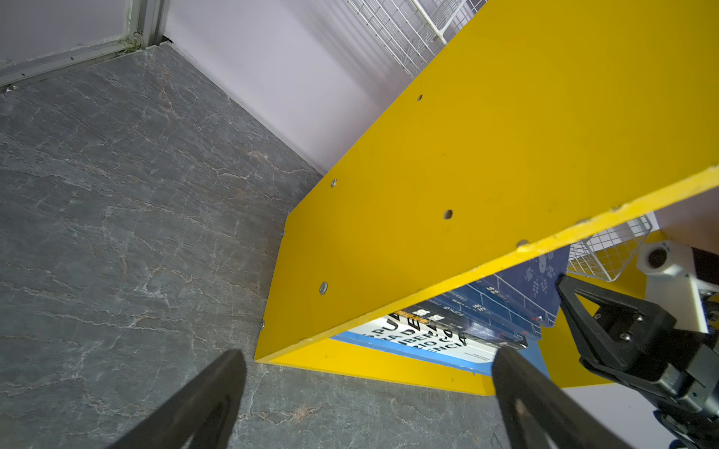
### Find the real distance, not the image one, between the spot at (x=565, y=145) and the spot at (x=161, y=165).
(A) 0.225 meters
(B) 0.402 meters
B

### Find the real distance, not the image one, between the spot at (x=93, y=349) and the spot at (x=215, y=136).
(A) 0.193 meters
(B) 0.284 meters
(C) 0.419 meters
B

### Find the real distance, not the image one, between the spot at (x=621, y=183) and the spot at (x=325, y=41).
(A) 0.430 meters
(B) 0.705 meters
A

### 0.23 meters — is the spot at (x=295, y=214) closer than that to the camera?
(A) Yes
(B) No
B

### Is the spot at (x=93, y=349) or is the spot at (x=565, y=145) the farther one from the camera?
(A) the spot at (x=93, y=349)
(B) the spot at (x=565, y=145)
A

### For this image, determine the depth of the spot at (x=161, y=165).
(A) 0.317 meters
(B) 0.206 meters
A

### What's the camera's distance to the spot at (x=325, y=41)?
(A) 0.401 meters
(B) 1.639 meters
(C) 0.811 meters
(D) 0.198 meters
A

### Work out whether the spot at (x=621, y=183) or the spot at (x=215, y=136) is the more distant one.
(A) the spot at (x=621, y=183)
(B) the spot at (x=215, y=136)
B

